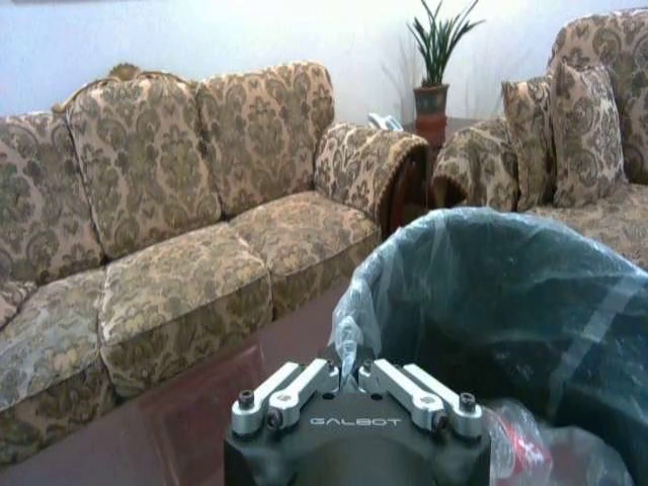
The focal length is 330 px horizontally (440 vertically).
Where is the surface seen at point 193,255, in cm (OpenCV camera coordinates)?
(-55.1, 3.4, 134.6)

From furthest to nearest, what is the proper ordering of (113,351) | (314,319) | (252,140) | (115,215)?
(252,140), (115,215), (113,351), (314,319)

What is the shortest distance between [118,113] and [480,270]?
165.5cm

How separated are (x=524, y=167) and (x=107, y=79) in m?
1.869

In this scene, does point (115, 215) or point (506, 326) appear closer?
point (506, 326)

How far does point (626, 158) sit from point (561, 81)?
470 millimetres

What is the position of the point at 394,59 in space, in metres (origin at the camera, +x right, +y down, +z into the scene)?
(0.502, -1.058, 2.508)

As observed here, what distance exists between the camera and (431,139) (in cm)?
231.2

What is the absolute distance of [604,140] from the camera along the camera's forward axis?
4.171ft

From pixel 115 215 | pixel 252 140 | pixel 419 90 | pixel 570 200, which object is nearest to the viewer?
pixel 570 200

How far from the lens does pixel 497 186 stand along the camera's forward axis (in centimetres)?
134.5

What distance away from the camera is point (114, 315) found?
1108mm

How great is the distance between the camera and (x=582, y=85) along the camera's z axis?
1.247m

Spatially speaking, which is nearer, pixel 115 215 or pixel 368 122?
pixel 115 215

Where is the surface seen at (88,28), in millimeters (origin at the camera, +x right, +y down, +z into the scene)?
(-1148, -772, 1569)

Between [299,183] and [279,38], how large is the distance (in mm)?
732

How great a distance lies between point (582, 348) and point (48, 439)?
126.8 cm

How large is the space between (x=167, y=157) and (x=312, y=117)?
2.546 ft

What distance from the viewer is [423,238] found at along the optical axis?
10.54 inches

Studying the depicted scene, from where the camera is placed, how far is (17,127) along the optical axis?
1.319 m

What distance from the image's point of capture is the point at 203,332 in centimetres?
112.7

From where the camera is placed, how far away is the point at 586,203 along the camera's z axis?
126.5 cm
